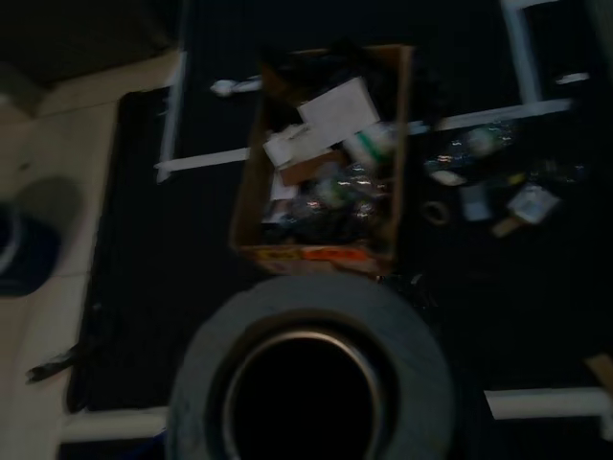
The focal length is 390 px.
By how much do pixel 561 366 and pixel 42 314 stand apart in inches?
39.74

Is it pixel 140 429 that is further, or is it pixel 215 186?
pixel 215 186

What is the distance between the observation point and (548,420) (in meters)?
0.578

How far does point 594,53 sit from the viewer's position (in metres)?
0.754

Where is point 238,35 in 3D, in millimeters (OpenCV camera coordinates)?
(-181, -505, 1019)

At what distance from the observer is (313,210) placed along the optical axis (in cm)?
65.0

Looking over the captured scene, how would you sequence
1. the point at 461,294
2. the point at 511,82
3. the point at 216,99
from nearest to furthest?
1. the point at 461,294
2. the point at 511,82
3. the point at 216,99

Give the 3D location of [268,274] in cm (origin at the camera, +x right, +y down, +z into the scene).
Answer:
(-7.3, 9.2, 75.1)

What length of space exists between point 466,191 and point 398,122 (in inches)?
7.81

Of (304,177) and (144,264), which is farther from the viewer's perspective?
(144,264)

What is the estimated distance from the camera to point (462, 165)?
724 mm

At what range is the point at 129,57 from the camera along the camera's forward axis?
3.452ft

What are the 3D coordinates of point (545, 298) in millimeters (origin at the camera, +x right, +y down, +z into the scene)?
(391, 116, 632)

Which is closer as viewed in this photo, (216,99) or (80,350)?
(80,350)

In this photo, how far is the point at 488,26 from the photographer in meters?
0.838

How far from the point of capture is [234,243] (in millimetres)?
616

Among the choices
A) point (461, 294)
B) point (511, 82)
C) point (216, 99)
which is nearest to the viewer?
point (461, 294)

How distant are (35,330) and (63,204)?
30.2 cm

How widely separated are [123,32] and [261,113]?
55.2 cm

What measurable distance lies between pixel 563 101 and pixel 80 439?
1115 mm

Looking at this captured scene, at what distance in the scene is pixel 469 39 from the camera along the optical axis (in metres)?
0.836

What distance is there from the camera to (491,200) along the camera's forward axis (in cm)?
69.9

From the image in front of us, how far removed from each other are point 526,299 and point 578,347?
0.098 m
